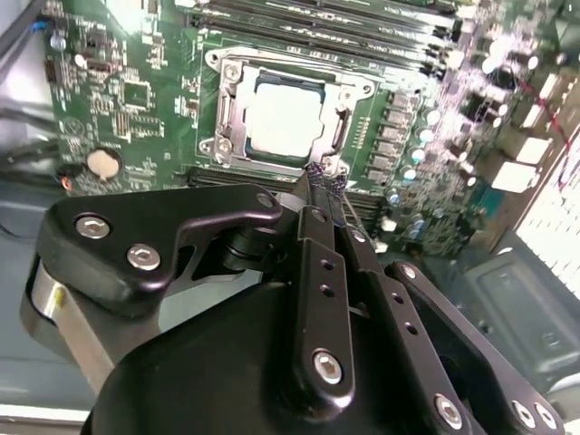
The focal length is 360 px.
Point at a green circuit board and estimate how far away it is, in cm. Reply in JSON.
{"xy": [220, 91], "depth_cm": 21.4}
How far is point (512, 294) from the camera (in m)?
0.211
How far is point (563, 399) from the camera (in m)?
0.165
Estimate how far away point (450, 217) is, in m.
0.274
